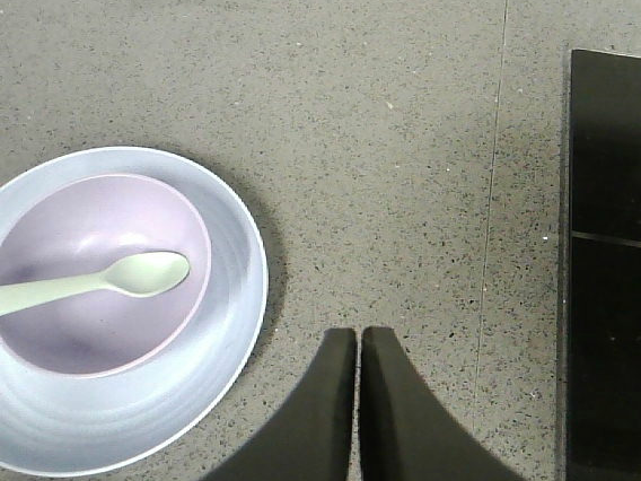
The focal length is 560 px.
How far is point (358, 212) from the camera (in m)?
0.430
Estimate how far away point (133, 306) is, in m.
0.382
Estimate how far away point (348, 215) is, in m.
0.429
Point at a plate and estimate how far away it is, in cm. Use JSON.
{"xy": [66, 427], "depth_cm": 34.3}
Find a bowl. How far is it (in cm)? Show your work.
Pixel: (98, 219)
Opposite edges: (105, 175), (105, 374)
Apparent size = 374 - 175 = 199 px
Physical size ≈ 13.2 cm
Depth = focal length × physical size / apparent size = 560 × 13.2 / 199 = 37.1 cm
